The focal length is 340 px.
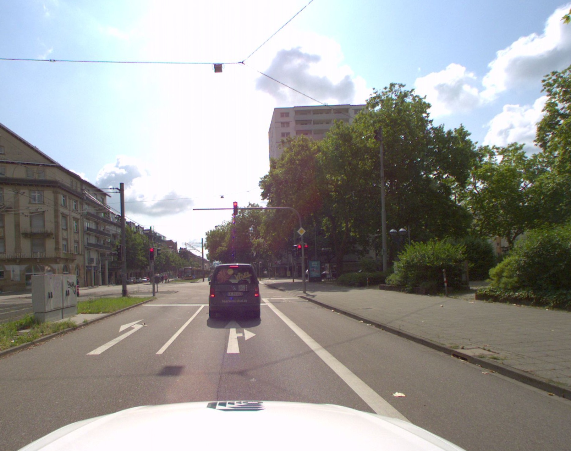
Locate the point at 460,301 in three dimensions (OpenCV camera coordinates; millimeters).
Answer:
(6166, 2783, 13422)

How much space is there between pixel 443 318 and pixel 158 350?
7.53m

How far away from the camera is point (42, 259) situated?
44926 mm

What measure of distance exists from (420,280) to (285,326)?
33.9 ft

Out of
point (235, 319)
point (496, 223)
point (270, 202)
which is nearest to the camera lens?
point (235, 319)

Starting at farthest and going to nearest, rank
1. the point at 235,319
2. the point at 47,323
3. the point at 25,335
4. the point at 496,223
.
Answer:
the point at 496,223, the point at 235,319, the point at 47,323, the point at 25,335

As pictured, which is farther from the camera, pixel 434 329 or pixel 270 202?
pixel 270 202

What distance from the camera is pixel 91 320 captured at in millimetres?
9557

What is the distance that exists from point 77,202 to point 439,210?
5314 centimetres

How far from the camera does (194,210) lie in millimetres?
21985

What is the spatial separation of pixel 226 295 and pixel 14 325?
6.05 m

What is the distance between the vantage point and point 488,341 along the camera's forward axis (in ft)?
22.6

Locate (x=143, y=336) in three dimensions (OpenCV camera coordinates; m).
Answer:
(-3.43, 2.62, 7.64)

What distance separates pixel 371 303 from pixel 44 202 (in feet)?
167

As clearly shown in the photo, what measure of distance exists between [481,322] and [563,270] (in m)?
3.62

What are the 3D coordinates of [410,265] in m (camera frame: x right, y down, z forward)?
(6.11, 2.11, 18.48)

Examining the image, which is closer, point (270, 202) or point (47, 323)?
point (47, 323)

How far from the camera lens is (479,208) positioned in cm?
5346

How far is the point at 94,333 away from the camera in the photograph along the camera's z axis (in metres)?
7.96

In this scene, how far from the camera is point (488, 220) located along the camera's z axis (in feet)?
206

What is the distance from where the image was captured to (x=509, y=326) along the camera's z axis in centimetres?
831

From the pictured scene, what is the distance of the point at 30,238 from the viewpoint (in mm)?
44686
